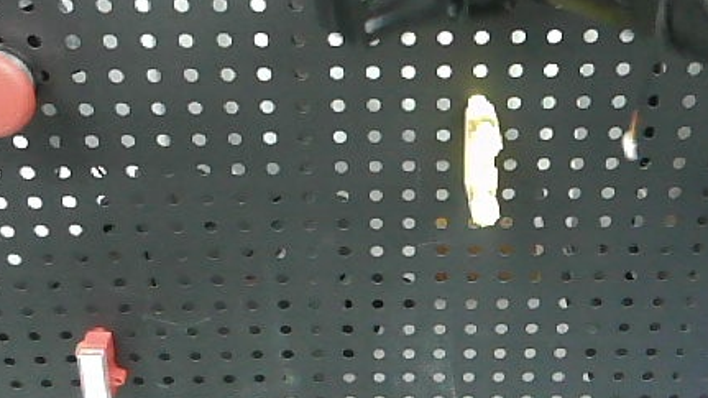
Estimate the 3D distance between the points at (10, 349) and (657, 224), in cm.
33.4
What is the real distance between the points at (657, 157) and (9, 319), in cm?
33.1
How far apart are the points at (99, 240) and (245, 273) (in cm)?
7.2
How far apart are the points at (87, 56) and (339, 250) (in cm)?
14.6
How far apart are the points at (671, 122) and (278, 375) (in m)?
0.239
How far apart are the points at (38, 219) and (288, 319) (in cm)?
13.0
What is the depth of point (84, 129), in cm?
36.4
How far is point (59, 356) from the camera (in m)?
0.420
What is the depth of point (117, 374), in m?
0.422
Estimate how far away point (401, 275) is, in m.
0.404
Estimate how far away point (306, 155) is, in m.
0.373
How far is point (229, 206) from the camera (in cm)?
38.3
